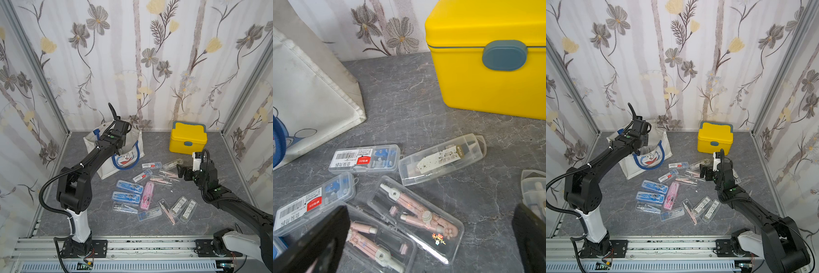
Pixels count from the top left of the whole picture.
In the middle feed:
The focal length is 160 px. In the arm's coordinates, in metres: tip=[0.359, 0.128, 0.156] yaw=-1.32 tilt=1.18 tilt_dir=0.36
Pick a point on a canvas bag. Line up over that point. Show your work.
Canvas bag: pixel (278, 63)
Spot straight below the gripper: (457, 246)
Error right in the image ≈ -0.211 m
Error up in the image ≈ 0.183 m
Image right, in the arm's axes = (cos(yaw), sin(yaw)) = (cos(-1.32), sin(-1.32)) = (0.248, -0.969)
Image up, in the arm's axes = (-sin(yaw), cos(yaw)) = (0.969, 0.248)
Move = error right * image right + error up * image up = -0.211 * (0.248, -0.969) + 0.183 * (0.969, 0.248) = (0.125, 0.250) m
New position = tip + move = (0.359, 0.128) + (0.125, 0.250) = (0.484, 0.378) m
Length of the move = sqrt(0.125^2 + 0.250^2) = 0.280 m
Already lined up (within 0.02 m)? 0.280 >= 0.02, so no
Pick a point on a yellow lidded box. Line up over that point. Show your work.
Yellow lidded box: pixel (520, 56)
Spot straight below the gripper: (457, 246)
Error right in the image ≈ 0.098 m
Error up in the image ≈ 0.147 m
Image right, in the arm's axes = (cos(yaw), sin(yaw)) = (cos(-1.32), sin(-1.32)) = (0.248, -0.969)
Image up, in the arm's axes = (-sin(yaw), cos(yaw)) = (0.969, 0.248)
Move = error right * image right + error up * image up = 0.098 * (0.248, -0.969) + 0.147 * (0.969, 0.248) = (0.167, -0.059) m
New position = tip + move = (0.359, 0.128) + (0.167, -0.059) = (0.526, 0.069) m
Length of the move = sqrt(0.167^2 + (-0.059)^2) = 0.177 m
Already lined up (within 0.02 m)? 0.177 >= 0.02, so no
